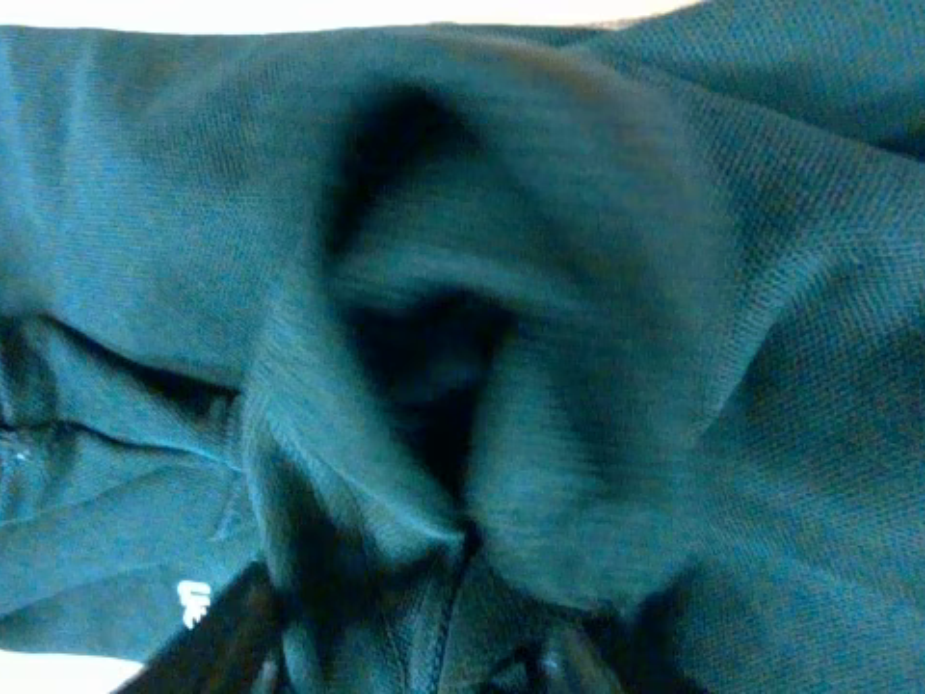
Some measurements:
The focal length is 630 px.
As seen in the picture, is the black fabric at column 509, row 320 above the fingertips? yes
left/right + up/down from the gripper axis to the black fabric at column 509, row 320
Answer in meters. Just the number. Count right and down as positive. [0.013, -0.037]
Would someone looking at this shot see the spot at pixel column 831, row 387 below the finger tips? no
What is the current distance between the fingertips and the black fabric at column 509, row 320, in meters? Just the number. 0.041
